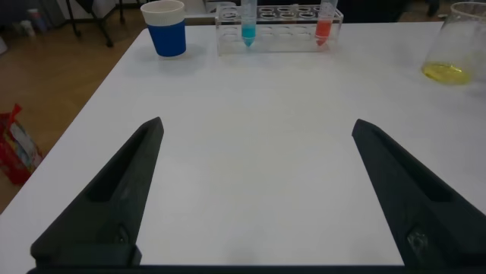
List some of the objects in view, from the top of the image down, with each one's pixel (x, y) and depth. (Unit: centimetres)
tube with red liquid: [327, 14]; 45.2 cm
tube with blue liquid: [248, 16]; 45.3 cm
blue and white cup: [165, 19]; 42.3 cm
clear plastic tube rack: [291, 28]; 52.1 cm
glass beaker: [458, 55]; 37.1 cm

